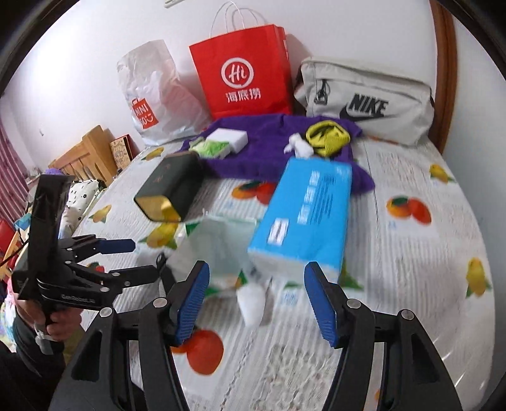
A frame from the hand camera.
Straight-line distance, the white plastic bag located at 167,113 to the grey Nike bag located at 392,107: 21.9 inches.
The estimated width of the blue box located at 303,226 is 3.2 inches.
